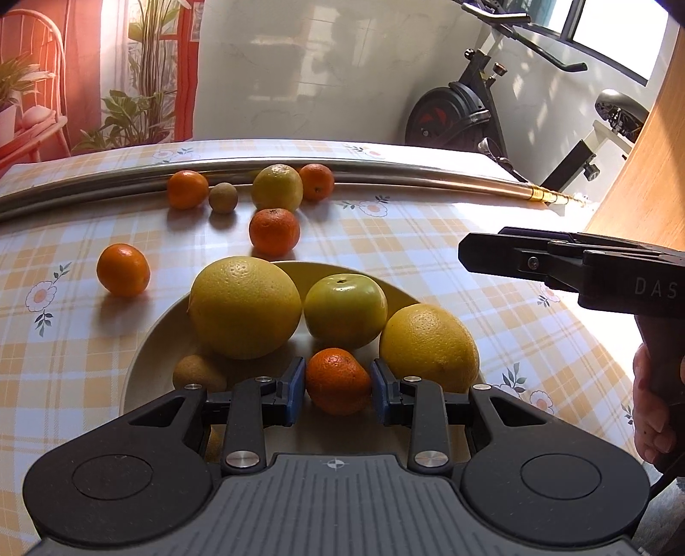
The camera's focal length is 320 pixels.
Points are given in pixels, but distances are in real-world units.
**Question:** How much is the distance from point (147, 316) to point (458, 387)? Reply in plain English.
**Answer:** A string stretched from point (147, 316) to point (458, 387) would measure 18.9 cm.

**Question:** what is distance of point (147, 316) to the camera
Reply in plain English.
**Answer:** Point (147, 316) has a depth from the camera of 18.3 cm.

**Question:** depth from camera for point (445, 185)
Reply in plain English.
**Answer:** From the viewpoint of this photo, point (445, 185) is 38.5 cm away.

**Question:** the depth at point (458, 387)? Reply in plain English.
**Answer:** Measured from the camera, point (458, 387) is 14.4 cm away.

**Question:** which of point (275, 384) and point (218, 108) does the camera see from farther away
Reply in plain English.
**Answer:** Out of point (275, 384) and point (218, 108), the one further from the camera is point (218, 108).

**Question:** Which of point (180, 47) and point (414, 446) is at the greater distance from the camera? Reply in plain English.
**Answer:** In this photo, of point (180, 47) and point (414, 446), the more distant one is point (180, 47).

